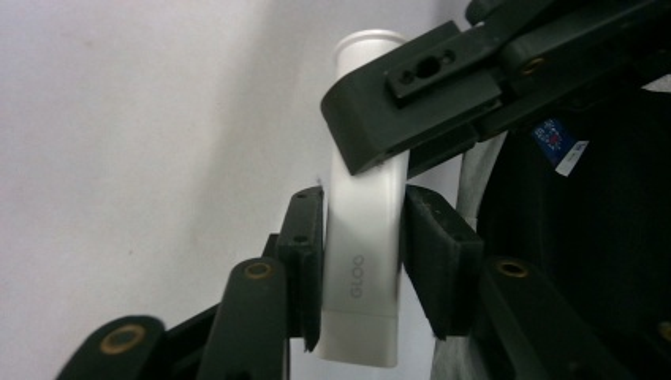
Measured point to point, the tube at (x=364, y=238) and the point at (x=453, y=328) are 2.8 cm apart.
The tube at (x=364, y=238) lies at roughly 8.6 cm from the camera.
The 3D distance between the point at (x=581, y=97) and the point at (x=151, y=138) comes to 16.8 cm.
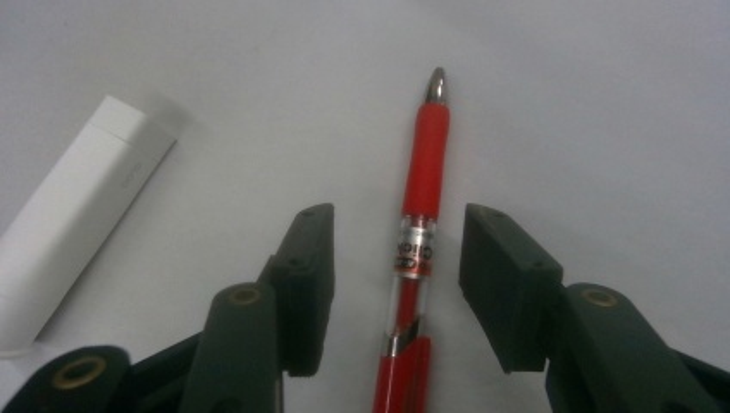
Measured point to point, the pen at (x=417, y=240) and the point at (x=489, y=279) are 3.5 cm apart.
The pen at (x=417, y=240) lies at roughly 11.4 cm from the camera.
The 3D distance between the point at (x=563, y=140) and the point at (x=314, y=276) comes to 10.1 cm.
